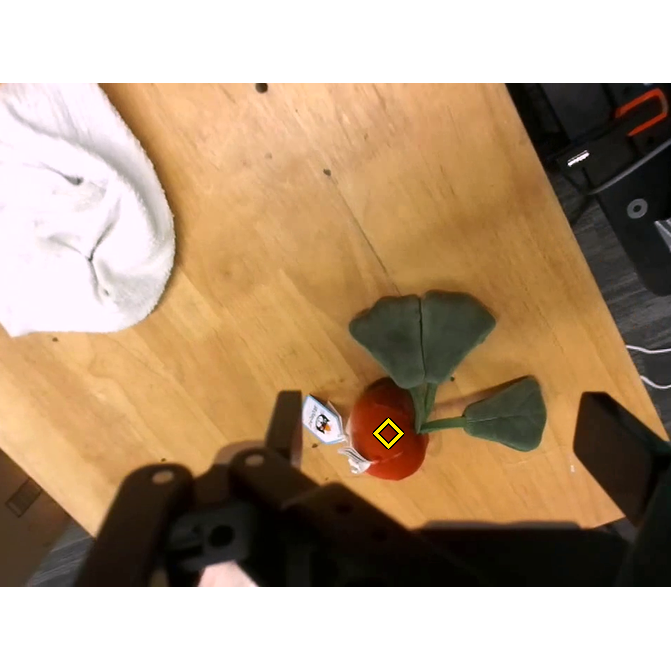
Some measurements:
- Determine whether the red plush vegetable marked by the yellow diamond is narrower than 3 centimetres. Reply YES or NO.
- NO
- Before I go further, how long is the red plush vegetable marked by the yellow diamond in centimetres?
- 8 centimetres
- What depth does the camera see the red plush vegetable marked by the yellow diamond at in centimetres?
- 41 centimetres
